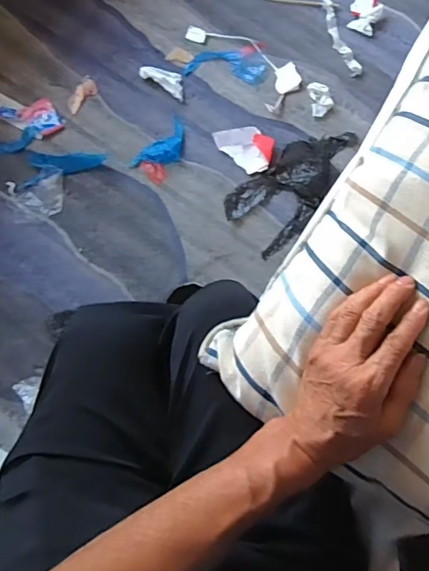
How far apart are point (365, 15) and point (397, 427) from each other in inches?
39.22

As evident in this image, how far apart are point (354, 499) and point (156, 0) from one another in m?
1.09

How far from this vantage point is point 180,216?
1049 millimetres

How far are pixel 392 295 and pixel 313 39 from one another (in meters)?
0.88

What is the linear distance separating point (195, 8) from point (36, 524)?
102.7 cm

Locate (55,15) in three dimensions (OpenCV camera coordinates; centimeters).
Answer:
(-36.9, -65.2, 116.9)

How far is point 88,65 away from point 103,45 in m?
0.06

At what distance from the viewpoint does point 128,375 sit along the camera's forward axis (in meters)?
0.58

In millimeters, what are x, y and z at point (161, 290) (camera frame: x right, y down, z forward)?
(-94, -3, 1041)

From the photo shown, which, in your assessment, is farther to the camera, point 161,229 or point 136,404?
point 161,229

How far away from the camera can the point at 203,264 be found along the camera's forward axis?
1029 millimetres

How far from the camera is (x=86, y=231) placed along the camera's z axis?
107.0 centimetres

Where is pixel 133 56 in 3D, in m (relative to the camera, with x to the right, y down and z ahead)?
(-0.174, -0.522, 1.084)

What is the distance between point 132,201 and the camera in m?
1.07

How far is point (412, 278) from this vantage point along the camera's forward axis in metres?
0.39

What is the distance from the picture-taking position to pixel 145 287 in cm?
104.6

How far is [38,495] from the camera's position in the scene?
0.49 metres

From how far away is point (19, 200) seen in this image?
1081 millimetres

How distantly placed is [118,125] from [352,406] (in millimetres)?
891
